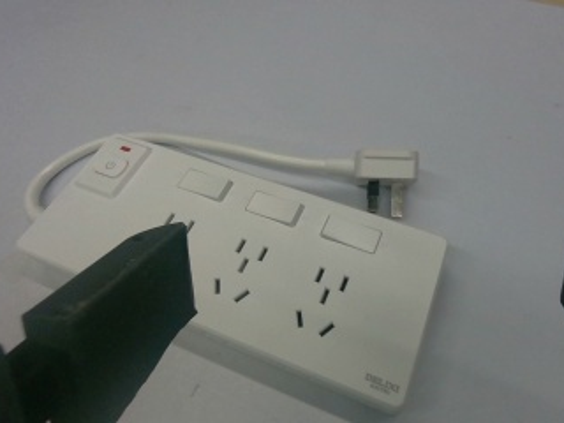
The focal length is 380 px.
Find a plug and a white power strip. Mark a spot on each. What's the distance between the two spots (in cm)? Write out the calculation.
Plug: at (385, 166), depth ~ 21.1 cm
White power strip: at (316, 274), depth ~ 18.9 cm
Gap in the image plane ~ 6.7 cm
Depth gap = 21.1 - 18.9 = 2.2 cm
Total distance = sqrt(gap in the image plane**2 + depth gap**2) = sqrt(6.7**2 + 2.2**2) = 7.1 cm
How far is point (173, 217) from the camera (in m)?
0.208
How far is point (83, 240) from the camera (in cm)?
20.2
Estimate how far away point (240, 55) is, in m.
0.314
